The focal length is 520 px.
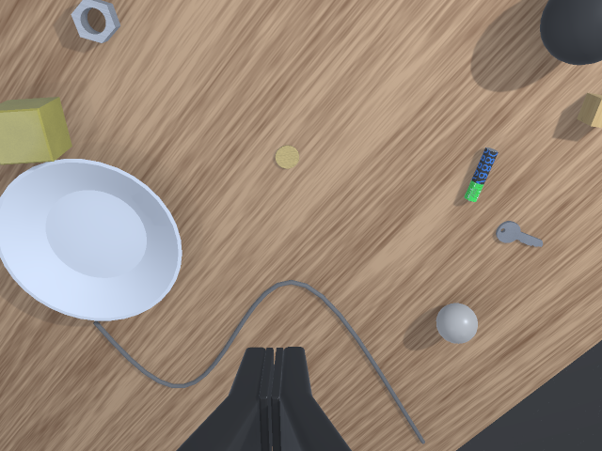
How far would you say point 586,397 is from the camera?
181.9 centimetres

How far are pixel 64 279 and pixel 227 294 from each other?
14.0 centimetres

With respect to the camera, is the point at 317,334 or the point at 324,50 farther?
the point at 317,334

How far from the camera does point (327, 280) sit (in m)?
0.465

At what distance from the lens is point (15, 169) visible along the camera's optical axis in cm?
41.1

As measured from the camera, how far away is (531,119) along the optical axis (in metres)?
0.405

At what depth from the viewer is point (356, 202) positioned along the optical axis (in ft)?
1.417

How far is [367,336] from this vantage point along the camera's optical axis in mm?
494

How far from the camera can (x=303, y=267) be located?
1.502 ft

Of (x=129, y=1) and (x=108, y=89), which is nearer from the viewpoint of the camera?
(x=129, y=1)

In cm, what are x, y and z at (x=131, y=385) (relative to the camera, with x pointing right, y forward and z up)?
(-16.8, 51.2, -15.9)

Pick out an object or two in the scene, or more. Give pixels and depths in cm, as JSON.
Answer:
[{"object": "key", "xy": [515, 234], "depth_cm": 44.6}, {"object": "ball", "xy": [586, 28], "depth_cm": 32.5}, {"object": "battery", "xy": [481, 174], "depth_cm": 41.3}, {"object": "nut", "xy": [85, 25], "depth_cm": 35.8}, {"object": "coin", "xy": [287, 157], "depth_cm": 41.1}, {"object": "plate", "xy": [87, 240], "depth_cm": 43.6}]

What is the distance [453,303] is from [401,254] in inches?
2.68

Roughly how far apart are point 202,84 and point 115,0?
0.080 meters

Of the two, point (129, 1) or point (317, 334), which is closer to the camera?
point (129, 1)

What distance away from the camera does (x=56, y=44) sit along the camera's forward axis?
1.216ft

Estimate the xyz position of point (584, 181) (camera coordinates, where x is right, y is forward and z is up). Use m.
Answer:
(0.235, 0.429, 0.036)

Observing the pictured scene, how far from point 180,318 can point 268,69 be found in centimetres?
23.9
